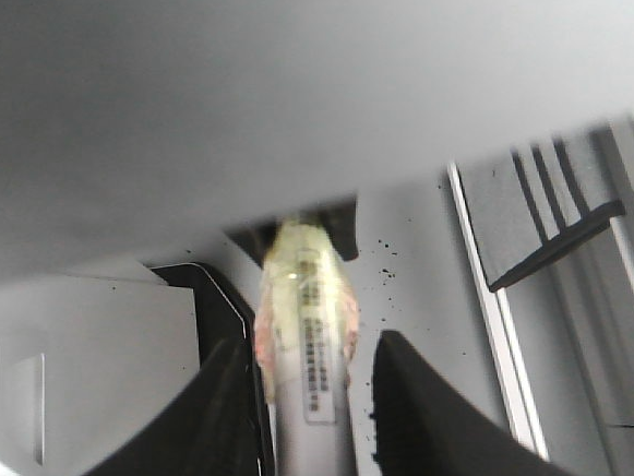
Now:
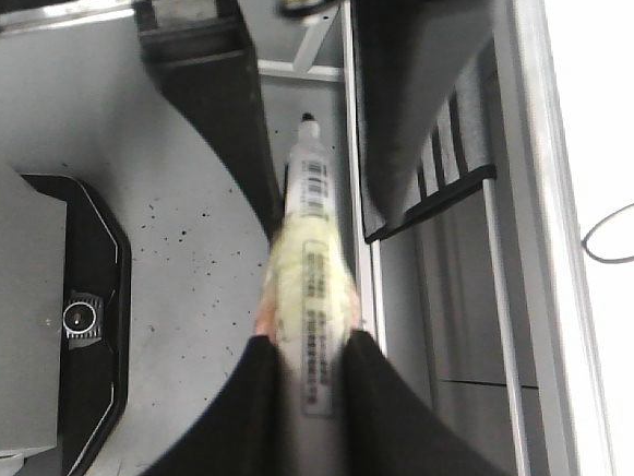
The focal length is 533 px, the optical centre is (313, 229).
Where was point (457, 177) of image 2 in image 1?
[579, 217]
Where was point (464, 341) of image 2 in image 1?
[628, 379]
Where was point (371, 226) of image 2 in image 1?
[492, 273]
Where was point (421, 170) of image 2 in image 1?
[535, 211]
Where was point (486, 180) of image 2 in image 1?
[613, 218]
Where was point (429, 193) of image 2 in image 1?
[550, 237]
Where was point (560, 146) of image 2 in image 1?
out of view
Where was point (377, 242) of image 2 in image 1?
[502, 290]
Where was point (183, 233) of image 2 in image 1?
hidden
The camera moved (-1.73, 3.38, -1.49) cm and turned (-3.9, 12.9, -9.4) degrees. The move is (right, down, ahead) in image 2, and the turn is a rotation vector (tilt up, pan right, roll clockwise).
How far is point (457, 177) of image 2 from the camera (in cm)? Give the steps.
In image 1: (579, 217)
Lens distortion: small
Without the rotation = (579, 217) rotated by (3.9, -12.9, 9.4) degrees = (444, 214)
Parallax in y = 214 - 177 = 37 px
Pixels from centre = 214 - 229 = -15 px
Depth = (focal length × move down - pixels from centre × move ahead) / parallax = (533 × 3.38 - (-15) × (-1.49)) / 37 = (1801.54 - 22.35) / 37 = 1779.19 / 37 = 48.1 cm
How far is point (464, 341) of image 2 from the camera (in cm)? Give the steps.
In image 1: (628, 379)
Lens distortion: small
Without the rotation = (628, 379) rotated by (3.9, -12.9, 9.4) degrees = (458, 363)
Parallax in y = 363 - 341 = 22 px
Pixels from centre = 363 - 229 = 134 px
Depth = (focal length × move down - pixels from centre × move ahead) / parallax = (533 × 3.38 - 134 × (-1.49)) / 22 = (1801.54 - (-199.66)) / 22 = 2001.2 / 22 = 91.0 cm
